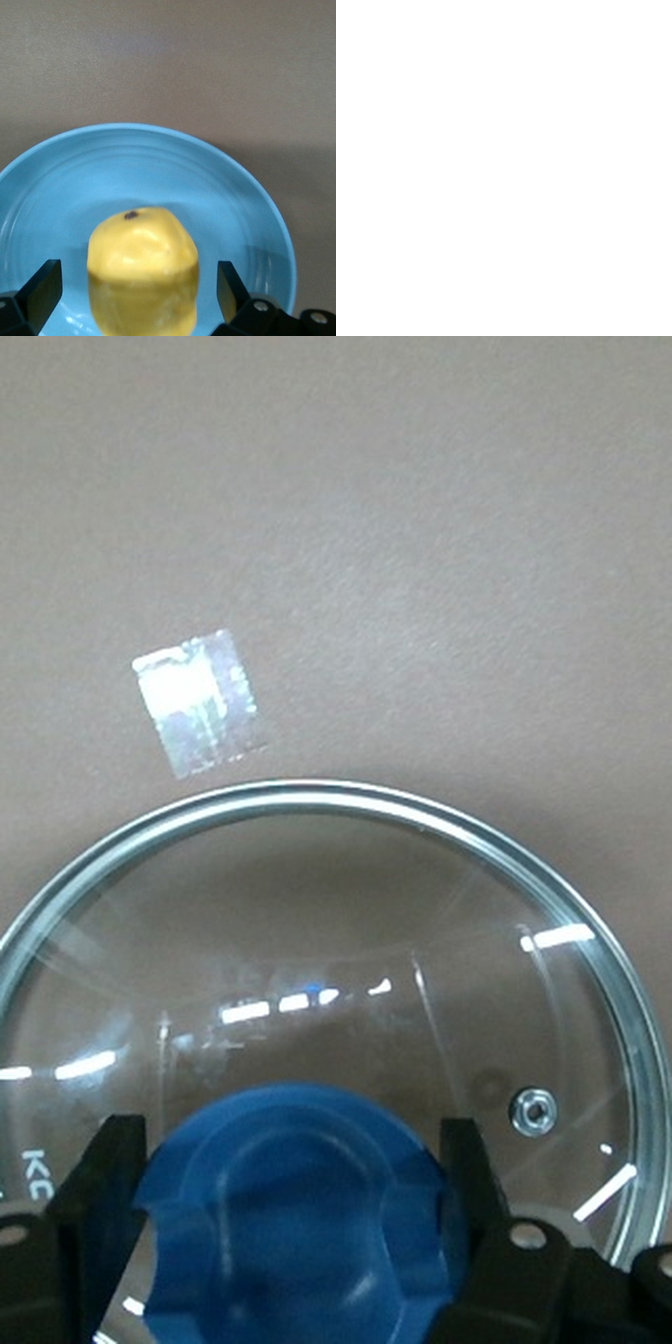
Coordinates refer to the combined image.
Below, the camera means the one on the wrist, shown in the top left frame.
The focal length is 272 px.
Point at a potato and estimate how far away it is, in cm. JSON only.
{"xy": [143, 270], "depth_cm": 12.7}
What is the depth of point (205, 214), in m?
0.166
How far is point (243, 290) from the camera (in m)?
0.118
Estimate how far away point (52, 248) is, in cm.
17.4
